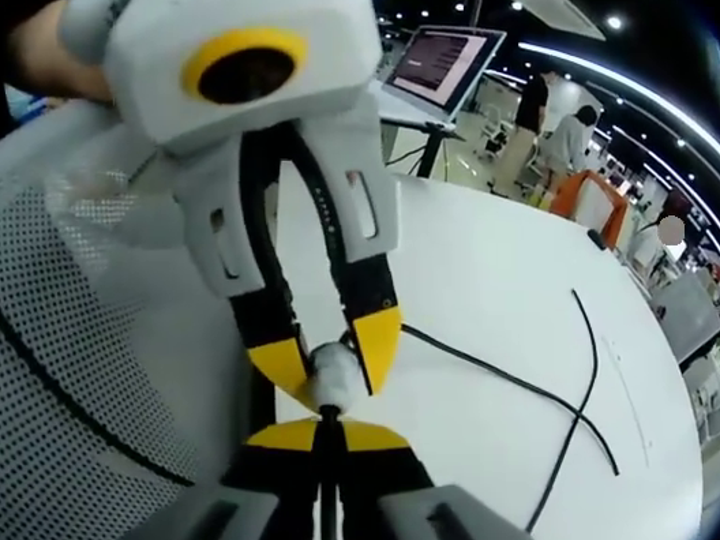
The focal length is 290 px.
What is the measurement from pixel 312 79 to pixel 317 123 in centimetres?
2.9

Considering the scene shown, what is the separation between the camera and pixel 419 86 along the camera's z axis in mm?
563

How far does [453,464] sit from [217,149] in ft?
0.898

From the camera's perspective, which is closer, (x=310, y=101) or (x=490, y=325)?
(x=310, y=101)

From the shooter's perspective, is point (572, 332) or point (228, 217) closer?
point (228, 217)

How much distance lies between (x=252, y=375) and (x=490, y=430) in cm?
23.3

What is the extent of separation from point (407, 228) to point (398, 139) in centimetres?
201.3

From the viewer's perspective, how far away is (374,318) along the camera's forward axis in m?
0.117

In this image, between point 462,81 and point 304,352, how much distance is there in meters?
0.571

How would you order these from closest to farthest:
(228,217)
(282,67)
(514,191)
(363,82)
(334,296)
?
(282,67) < (363,82) < (228,217) < (334,296) < (514,191)

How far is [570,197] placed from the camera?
1.742m

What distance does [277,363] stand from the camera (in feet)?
0.369

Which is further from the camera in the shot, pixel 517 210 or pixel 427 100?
pixel 517 210

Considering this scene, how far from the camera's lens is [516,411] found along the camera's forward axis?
0.822 feet

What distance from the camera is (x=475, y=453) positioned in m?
0.210

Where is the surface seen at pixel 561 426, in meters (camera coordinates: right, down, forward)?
(0.249, 0.178, 0.244)

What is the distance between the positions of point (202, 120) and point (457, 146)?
4754mm

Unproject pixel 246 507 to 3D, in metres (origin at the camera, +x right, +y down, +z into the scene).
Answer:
(-0.023, 0.051, 0.042)

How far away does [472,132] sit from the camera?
431.8 centimetres

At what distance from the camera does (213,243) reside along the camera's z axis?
0.097 m

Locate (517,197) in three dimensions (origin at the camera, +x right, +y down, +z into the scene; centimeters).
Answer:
(186.2, -88.1, 295.6)

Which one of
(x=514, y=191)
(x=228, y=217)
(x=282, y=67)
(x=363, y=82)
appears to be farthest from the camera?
(x=514, y=191)

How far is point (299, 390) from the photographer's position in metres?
0.116
